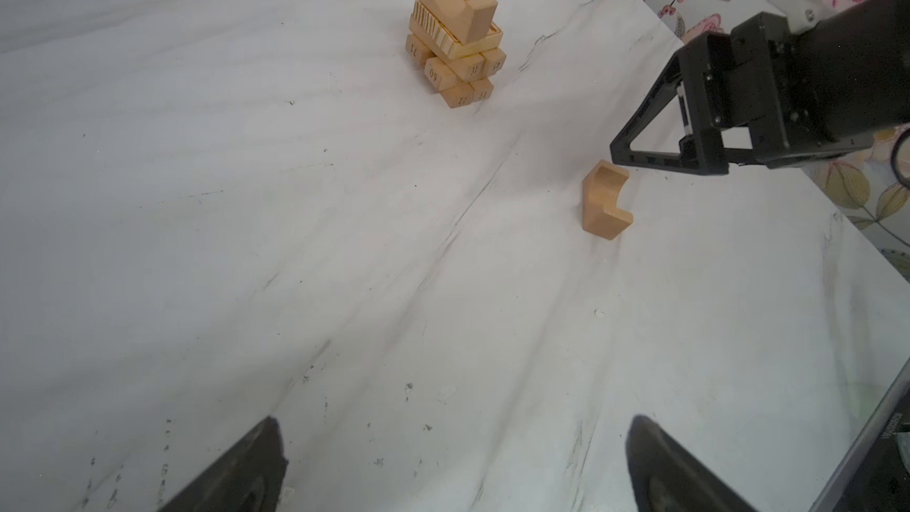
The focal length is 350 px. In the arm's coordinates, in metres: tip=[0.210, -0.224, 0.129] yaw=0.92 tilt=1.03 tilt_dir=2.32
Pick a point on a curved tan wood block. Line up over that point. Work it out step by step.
Curved tan wood block: pixel (606, 219)
Spot straight below the gripper: (393, 455)
Error right in the image ≈ 0.164 m
Error up in the image ≈ 0.161 m
Image right, in the arm's axes = (cos(yaw), sin(yaw)) = (cos(0.92), sin(0.92)) = (0.606, 0.796)
Image up, in the arm's axes = (-sin(yaw), cos(yaw)) = (-0.796, 0.606)
Move = error right · image right + error up · image up = 0.164 · (0.606, 0.796) + 0.161 · (-0.796, 0.606) = (-0.029, 0.228) m
Goal = tip + move = (0.210, -0.224) + (-0.029, 0.228) = (0.181, 0.004) m
Length of the move = √((-0.029)² + 0.228²) = 0.230 m
Lined up before the move (within 0.02 m)? 0.230 ≥ 0.02, so no
